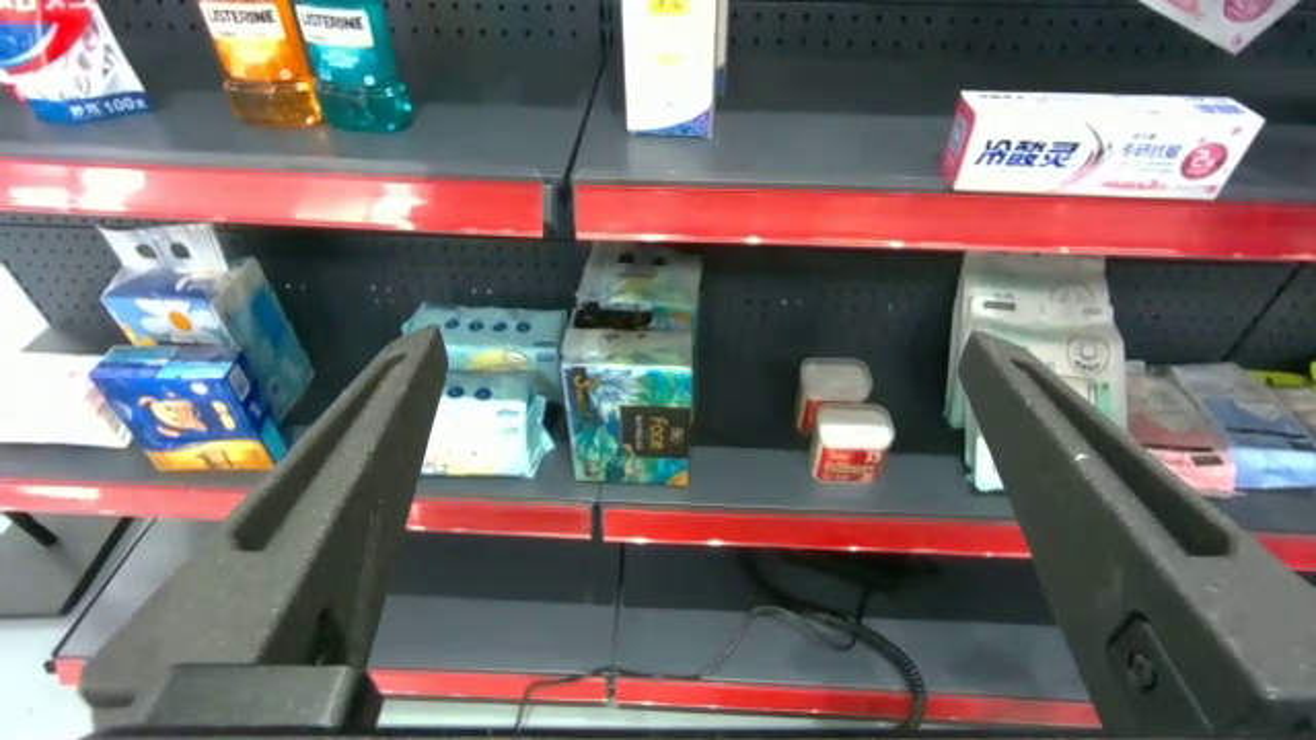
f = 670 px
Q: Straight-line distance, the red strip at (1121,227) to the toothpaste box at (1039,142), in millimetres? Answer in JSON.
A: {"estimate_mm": 95}
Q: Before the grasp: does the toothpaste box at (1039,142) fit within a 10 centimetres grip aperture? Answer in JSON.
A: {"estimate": true}
